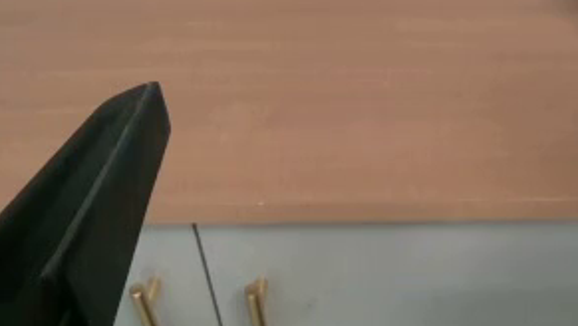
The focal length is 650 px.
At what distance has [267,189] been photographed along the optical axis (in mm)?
388

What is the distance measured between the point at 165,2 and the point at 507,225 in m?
0.36

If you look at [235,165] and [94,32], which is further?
[94,32]

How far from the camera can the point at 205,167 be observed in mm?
409

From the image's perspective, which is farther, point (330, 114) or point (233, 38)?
point (233, 38)

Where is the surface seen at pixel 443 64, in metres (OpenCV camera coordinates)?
(0.116, -0.074, 0.476)

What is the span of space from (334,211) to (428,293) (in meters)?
0.11

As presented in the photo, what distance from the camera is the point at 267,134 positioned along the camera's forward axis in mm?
428

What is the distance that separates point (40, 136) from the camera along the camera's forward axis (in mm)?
448

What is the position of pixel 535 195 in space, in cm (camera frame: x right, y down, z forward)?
(14.1, 1.9, 36.2)

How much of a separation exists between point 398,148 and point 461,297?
0.389 ft

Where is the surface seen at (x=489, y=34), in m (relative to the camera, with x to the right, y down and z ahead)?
(0.161, -0.103, 0.505)

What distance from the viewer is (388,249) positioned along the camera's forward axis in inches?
15.99

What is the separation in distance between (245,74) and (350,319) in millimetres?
193

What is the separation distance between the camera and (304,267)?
425 millimetres

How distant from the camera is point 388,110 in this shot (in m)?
0.44

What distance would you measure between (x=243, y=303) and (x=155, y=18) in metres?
0.26

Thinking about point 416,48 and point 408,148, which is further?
point 416,48

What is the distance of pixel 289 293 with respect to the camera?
0.45 meters

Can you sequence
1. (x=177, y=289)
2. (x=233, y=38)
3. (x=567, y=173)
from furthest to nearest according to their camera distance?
1. (x=233, y=38)
2. (x=177, y=289)
3. (x=567, y=173)

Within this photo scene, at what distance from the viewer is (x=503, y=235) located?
39.0 centimetres

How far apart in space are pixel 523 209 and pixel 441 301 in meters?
0.11

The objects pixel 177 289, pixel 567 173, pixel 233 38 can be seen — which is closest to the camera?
pixel 567 173
